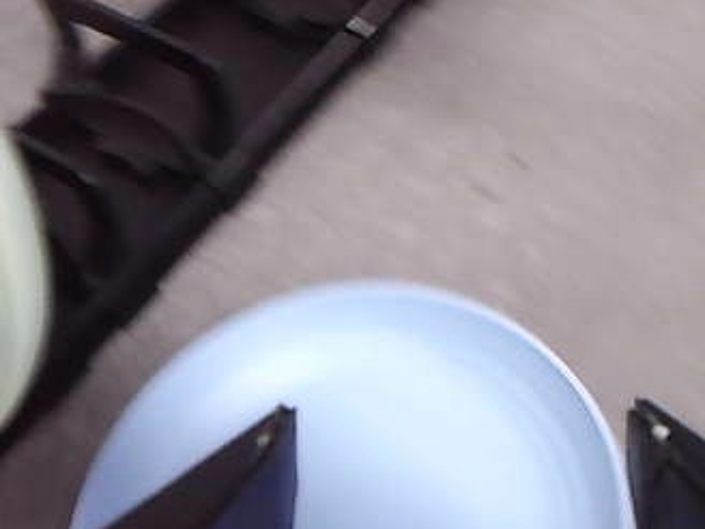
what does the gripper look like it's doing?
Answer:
picking up or placing a plate
Of the point at x=138, y=527 and the point at x=398, y=416, which sits deeper in the scene?
Answer:
point at x=398, y=416
Is it the point at x=495, y=254 or the rack seen at x=256, y=5 that's farther from the camera?
Answer:
rack seen at x=256, y=5
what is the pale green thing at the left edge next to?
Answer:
it's next to the black rack-like object.
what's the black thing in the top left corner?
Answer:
a black rack, maybe a dish rack
How far is the point at x=418, y=261 from me, looking through this camera, in centimeters? Digits only.
Answer:
43.7
